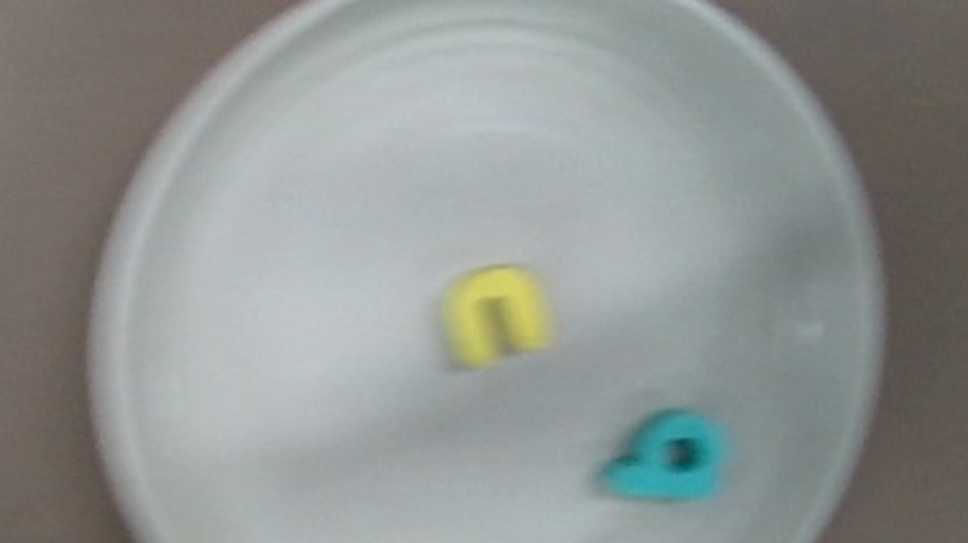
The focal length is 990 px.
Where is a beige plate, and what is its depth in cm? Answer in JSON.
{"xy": [285, 526], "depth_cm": 26.6}
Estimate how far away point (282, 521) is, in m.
0.27
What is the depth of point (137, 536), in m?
0.27
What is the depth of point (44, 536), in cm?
26.8
